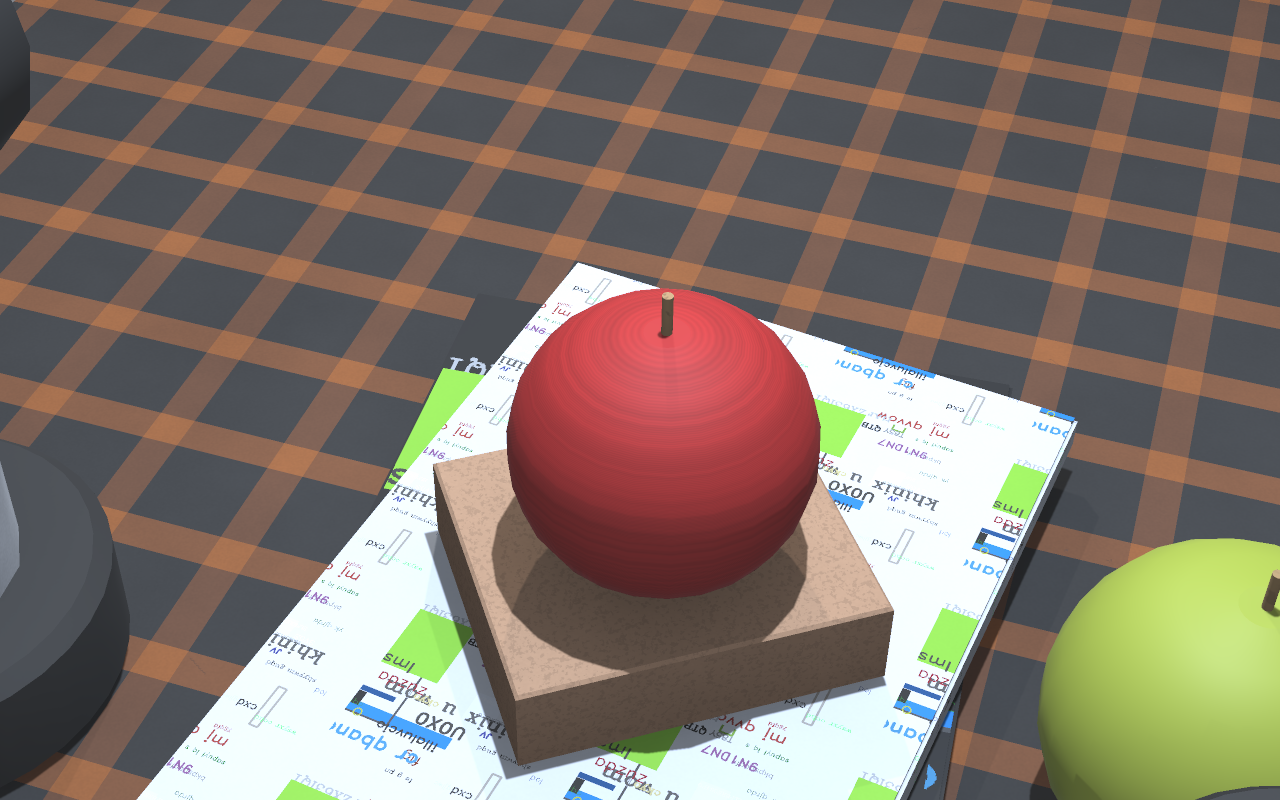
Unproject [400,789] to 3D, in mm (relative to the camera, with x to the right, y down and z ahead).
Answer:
(-54, 88, 449)

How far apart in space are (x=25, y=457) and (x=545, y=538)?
0.498ft

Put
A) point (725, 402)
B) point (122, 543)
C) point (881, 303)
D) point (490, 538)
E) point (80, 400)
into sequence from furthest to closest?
point (881, 303)
point (80, 400)
point (122, 543)
point (490, 538)
point (725, 402)

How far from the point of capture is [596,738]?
1.494 feet

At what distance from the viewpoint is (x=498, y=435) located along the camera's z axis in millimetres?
536

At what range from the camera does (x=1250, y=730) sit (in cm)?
40.3

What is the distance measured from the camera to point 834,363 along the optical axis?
560 mm

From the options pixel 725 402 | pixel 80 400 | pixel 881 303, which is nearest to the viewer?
pixel 725 402

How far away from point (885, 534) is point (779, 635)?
0.069 meters

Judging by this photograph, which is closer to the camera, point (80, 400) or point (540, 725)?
point (540, 725)

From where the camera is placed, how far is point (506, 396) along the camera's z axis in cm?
54.7

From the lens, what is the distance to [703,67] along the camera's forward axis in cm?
71.0

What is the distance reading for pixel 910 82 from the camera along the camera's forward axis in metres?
0.704

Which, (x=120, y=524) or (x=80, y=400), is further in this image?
(x=80, y=400)

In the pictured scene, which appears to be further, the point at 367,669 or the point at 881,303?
the point at 881,303

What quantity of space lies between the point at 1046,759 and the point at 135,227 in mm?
345

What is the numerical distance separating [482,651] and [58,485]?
11.8 cm

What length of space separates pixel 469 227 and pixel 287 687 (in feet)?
0.690

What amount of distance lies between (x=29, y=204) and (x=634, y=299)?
28.5cm

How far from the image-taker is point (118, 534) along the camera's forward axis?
1.754 feet

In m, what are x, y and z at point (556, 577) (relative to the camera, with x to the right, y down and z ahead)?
(-0.019, 0.041, 0.464)

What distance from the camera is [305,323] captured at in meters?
0.601

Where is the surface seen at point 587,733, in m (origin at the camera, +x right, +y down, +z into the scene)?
(-0.012, 0.076, 0.453)
